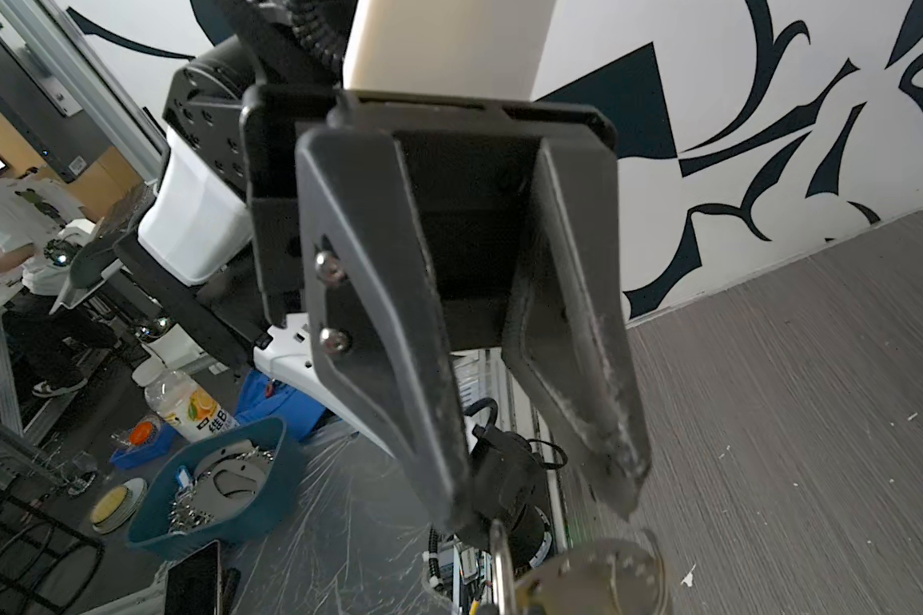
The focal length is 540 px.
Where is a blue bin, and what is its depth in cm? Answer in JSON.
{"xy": [152, 535], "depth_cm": 76.0}
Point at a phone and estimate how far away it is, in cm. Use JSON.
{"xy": [194, 595], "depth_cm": 66.0}
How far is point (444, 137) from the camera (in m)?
0.127
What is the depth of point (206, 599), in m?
0.653
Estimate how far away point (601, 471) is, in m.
0.117
